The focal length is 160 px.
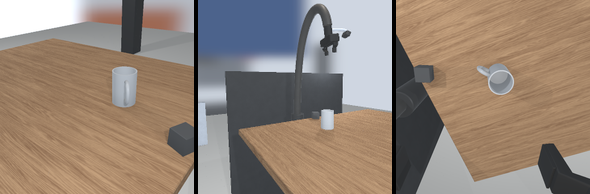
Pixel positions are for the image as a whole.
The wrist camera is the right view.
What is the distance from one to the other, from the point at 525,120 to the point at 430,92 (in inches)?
12.93

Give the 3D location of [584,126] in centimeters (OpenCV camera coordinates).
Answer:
(31.7, 10.4, 57.6)

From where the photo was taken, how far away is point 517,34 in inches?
17.61

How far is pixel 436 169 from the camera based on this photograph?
1.521m

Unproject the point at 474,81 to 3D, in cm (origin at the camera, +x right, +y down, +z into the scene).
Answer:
(-5.8, -4.7, 49.0)

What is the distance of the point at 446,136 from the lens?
54.43 inches

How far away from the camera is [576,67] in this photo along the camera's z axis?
1.622 feet

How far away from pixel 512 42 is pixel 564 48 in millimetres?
153

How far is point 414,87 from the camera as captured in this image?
0.536m

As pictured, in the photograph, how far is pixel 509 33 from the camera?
44.5 cm

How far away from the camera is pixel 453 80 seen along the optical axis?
485 millimetres

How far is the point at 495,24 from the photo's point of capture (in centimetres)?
43.4

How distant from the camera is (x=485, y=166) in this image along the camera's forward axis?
62.1 cm

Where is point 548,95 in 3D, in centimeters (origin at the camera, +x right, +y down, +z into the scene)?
(17.9, -0.6, 52.3)

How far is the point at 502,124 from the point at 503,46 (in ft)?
0.841
